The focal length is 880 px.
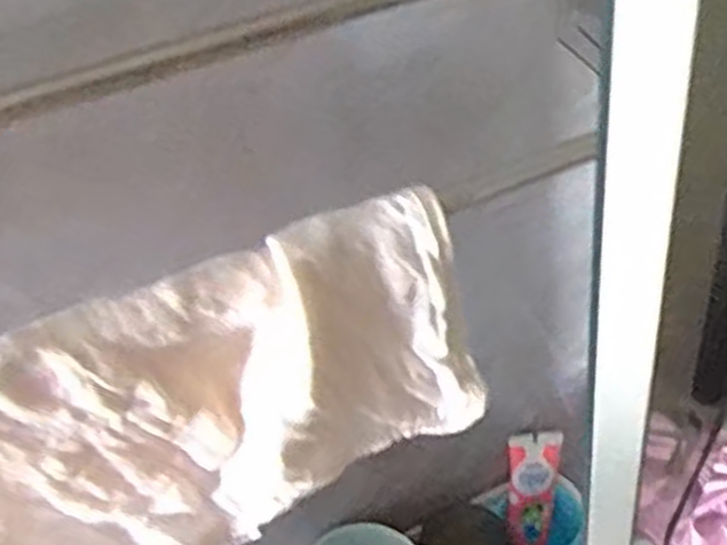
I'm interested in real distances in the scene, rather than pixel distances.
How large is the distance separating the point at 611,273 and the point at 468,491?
15.83 inches

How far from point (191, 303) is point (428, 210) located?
0.081 meters

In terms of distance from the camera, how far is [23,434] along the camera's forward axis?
0.282 m

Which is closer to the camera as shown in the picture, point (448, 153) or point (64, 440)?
point (64, 440)

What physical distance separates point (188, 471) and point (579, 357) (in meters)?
0.294

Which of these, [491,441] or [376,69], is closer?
[376,69]

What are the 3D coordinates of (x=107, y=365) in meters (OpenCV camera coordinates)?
(-0.076, 0.029, 0.276)

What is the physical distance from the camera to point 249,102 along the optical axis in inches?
14.36

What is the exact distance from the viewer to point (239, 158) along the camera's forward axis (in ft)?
1.246

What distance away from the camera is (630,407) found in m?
0.257

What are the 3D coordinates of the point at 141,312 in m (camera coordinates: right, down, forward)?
(-0.066, 0.013, 0.277)

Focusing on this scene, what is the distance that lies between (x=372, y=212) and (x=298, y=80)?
0.324ft

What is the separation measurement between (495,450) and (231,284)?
0.349 metres

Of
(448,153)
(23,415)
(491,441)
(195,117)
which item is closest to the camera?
(23,415)

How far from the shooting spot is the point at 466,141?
41.3cm

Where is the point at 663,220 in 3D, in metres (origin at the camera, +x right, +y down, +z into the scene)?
(0.072, -0.013, 0.204)

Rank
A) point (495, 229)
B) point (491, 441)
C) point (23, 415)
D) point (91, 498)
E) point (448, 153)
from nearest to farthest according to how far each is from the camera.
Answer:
point (23, 415)
point (91, 498)
point (448, 153)
point (495, 229)
point (491, 441)

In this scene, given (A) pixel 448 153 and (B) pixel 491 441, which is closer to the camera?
(A) pixel 448 153

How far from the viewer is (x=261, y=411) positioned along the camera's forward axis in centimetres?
32.3

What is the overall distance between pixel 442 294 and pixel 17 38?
0.164 m

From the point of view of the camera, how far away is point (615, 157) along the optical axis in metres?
0.202

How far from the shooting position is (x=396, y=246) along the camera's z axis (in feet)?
0.961

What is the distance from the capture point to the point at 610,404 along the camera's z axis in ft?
0.853
